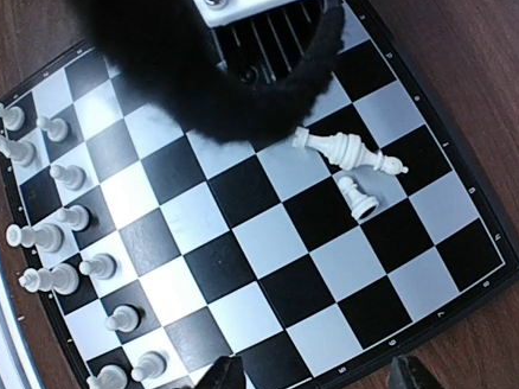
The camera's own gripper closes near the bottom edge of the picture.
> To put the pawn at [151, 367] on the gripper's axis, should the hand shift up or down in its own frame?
Down
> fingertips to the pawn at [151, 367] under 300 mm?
Yes
